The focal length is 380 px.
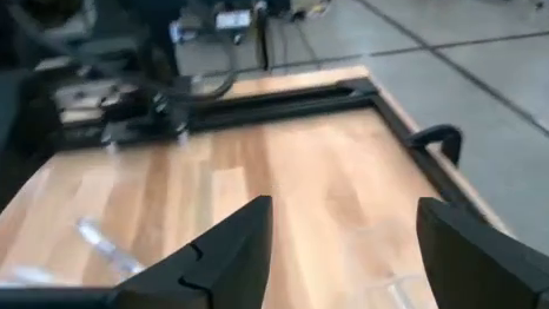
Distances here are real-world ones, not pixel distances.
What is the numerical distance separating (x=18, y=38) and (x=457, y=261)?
26.9 centimetres

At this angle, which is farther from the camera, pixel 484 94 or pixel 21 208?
pixel 484 94

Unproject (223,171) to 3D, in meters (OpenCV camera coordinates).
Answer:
(-0.068, 0.023, 0.528)

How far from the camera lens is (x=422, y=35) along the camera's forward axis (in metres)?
3.214

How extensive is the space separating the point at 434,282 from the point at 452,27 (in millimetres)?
3829

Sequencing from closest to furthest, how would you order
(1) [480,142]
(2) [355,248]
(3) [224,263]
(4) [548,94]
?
(3) [224,263], (2) [355,248], (1) [480,142], (4) [548,94]

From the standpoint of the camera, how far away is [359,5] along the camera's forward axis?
409.4cm

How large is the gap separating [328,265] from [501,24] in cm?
385.6

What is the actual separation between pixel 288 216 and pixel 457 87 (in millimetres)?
2388

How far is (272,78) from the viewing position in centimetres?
74.6

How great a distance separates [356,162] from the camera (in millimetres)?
517

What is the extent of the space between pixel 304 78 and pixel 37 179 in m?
0.460

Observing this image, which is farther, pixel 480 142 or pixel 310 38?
pixel 310 38

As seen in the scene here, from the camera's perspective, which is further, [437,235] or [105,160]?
[105,160]

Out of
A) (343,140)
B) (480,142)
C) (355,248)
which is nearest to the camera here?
(355,248)

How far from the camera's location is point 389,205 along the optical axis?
1.455 feet

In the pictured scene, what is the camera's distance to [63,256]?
43.1cm

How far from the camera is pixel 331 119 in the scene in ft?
2.021

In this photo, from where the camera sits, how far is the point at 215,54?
3118mm

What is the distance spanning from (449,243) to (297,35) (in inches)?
138.14

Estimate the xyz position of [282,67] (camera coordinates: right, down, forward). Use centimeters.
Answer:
(6.4, -65.4, 287.5)

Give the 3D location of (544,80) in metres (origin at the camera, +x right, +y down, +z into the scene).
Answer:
(1.857, -0.505, 2.433)

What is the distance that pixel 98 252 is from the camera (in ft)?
1.414
